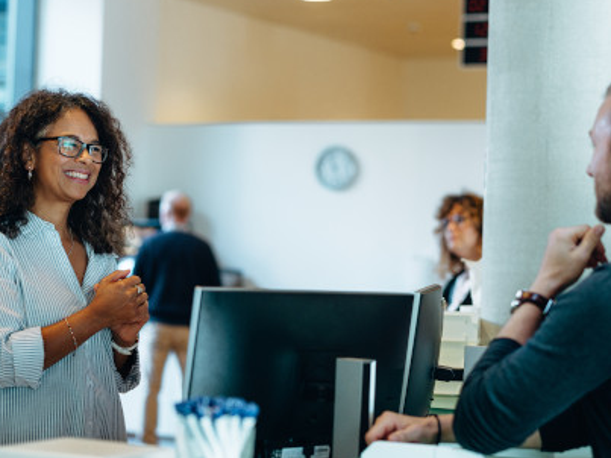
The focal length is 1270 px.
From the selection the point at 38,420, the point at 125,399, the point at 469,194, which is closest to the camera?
the point at 38,420

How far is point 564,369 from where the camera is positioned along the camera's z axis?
5.82 feet

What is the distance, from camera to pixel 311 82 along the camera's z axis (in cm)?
1186

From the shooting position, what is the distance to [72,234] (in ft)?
9.62

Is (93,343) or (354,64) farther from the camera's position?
(354,64)

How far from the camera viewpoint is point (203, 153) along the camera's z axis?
9.51 meters

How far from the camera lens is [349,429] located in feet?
7.79

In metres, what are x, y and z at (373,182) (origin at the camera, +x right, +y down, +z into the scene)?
(0.49, -0.33, 9.13)

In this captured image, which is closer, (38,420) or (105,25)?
(38,420)

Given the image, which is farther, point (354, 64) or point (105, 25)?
point (354, 64)

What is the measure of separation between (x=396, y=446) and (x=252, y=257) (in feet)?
24.0

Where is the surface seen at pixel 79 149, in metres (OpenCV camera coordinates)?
(-0.50, -0.17, 2.79)

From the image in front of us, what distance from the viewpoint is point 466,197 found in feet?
20.9

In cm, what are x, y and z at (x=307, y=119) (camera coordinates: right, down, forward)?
(1, -101, 1178)

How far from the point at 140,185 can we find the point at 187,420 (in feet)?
25.6

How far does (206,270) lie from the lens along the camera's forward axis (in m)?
7.98

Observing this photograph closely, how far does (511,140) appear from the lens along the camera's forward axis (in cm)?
308

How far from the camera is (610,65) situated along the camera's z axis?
300cm

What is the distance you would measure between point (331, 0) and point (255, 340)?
25.7 ft

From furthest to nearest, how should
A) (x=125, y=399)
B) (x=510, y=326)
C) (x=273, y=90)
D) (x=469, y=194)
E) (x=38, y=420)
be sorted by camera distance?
(x=273, y=90)
(x=125, y=399)
(x=469, y=194)
(x=38, y=420)
(x=510, y=326)

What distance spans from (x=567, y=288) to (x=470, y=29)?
20.1 feet

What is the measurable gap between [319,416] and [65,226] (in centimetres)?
78

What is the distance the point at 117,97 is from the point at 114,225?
617 cm
